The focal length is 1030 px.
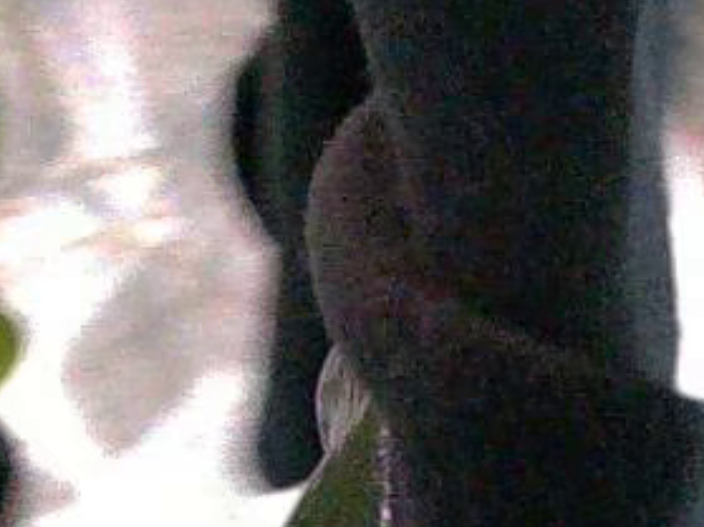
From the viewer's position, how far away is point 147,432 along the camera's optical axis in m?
0.70

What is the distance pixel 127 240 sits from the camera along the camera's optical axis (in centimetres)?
74.3

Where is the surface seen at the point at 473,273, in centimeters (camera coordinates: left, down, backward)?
(-0.7, 0.1, -6.0)

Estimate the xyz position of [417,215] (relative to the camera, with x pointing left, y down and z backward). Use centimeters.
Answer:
(-0.4, -0.3, -6.2)

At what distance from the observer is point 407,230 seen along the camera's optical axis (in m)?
0.06

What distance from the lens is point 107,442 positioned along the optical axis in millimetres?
698

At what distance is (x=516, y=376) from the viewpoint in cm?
5.7

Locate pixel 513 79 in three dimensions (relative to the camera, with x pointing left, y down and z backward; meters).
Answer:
(-0.009, -0.010, -0.056)

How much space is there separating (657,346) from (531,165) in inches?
0.65

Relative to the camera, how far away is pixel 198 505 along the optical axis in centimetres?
68.2

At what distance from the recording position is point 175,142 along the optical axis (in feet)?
2.52

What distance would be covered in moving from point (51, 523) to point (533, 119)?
0.68 meters

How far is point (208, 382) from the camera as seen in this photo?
709 millimetres

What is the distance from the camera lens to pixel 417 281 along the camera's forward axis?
0.06 meters
